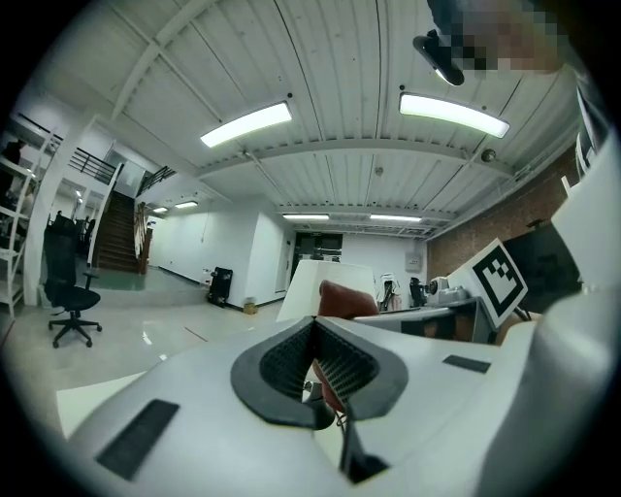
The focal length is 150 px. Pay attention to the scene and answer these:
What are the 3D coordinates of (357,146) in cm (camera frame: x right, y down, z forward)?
(59.7, -128.4, 161.9)

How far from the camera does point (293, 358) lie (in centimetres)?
8.0

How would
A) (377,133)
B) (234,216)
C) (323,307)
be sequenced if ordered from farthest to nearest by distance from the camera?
(234,216) → (377,133) → (323,307)

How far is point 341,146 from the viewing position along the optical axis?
1677mm

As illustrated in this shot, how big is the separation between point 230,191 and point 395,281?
3.941 m

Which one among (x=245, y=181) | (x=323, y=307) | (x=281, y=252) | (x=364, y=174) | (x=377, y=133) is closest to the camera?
(x=323, y=307)

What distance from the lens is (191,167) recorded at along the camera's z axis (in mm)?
2251

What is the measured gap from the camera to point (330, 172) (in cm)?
243.4

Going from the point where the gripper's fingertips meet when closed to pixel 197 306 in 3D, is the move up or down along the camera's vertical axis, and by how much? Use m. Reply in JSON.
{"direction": "down", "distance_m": 1.227}

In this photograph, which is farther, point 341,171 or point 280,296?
point 280,296

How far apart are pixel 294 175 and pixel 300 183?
295mm

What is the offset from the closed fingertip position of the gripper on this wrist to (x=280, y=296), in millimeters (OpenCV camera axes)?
(-982, 1588, 4440)

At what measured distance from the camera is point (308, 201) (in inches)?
141.12

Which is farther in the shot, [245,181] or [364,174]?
[245,181]

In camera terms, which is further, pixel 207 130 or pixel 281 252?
pixel 281 252

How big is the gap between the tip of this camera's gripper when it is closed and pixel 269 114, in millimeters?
1647

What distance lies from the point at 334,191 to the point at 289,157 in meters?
1.336

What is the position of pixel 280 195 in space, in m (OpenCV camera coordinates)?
(-0.733, -1.233, 3.426)

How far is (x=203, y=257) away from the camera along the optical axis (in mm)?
3369

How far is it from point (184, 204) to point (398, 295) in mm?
5240

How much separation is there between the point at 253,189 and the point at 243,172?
656 mm

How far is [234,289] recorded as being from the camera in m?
2.991

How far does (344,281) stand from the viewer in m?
0.210

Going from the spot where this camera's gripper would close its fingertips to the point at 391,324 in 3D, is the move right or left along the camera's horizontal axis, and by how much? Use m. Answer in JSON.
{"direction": "right", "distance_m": 0.065}

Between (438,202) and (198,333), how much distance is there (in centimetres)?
501.3

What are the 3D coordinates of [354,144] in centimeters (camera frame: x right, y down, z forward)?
(56.5, -132.2, 163.2)

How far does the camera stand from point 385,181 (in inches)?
93.78
